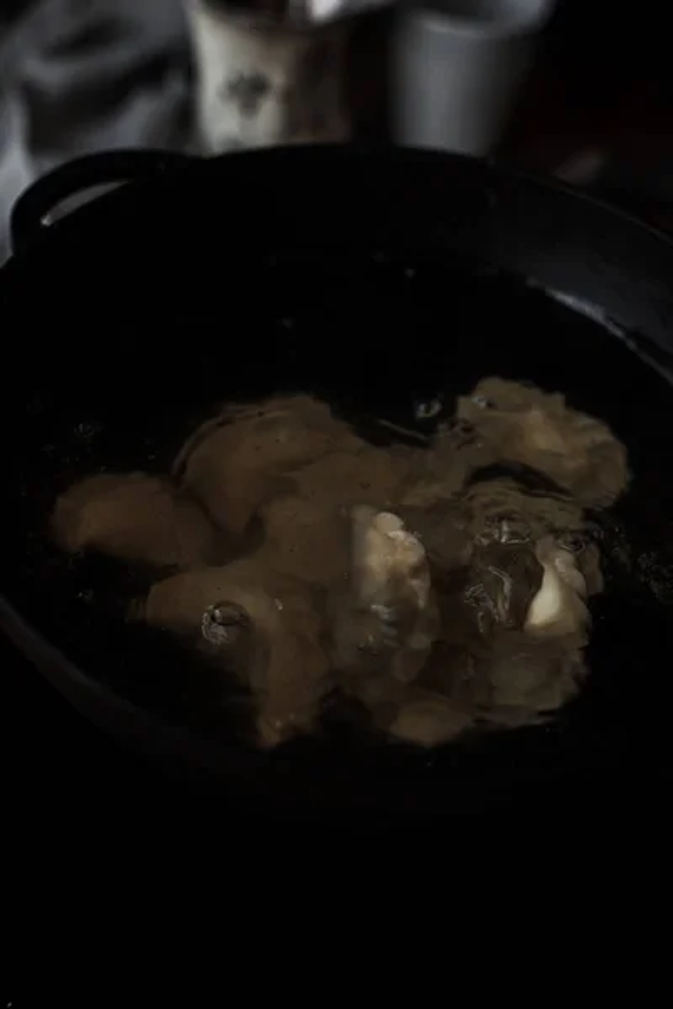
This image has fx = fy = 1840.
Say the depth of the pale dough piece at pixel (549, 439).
Approx. 0.77 m
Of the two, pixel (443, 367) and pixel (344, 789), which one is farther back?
Pixel (443, 367)
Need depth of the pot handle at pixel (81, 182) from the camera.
Approx. 0.80 m
